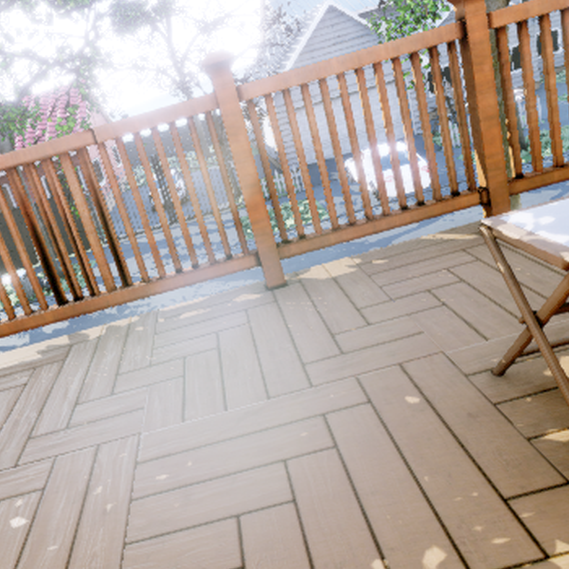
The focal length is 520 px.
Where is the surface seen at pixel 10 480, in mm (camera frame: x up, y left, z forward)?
(-613, 870, 1599)

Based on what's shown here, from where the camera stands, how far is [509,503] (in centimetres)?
122

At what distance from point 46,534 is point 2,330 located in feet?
4.26

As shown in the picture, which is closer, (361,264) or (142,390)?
(142,390)

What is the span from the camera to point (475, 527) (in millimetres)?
1184

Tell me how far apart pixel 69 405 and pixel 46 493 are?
1.52 ft

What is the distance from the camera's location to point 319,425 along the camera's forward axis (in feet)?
5.13

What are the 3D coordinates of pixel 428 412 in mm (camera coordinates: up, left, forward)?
(-336, -374, 1526)

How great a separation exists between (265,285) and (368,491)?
1388mm

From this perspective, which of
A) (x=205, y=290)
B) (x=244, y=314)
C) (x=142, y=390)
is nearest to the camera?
(x=142, y=390)

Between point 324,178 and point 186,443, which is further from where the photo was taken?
point 324,178

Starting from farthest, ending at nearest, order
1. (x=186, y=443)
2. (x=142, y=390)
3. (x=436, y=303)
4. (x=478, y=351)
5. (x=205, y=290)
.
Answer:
(x=205, y=290) > (x=436, y=303) > (x=142, y=390) > (x=478, y=351) > (x=186, y=443)

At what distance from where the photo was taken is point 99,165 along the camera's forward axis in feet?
86.5

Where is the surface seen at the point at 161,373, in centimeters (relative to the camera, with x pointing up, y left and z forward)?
(-34, 49, 201)

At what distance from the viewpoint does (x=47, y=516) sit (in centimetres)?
143

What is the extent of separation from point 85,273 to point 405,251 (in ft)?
5.01

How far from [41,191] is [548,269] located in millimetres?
2099

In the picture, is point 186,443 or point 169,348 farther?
point 169,348

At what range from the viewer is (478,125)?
243cm

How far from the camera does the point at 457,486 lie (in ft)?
4.21

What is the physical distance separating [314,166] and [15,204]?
14.8 metres

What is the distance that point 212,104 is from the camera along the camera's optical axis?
2169mm

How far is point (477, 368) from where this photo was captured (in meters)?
1.66
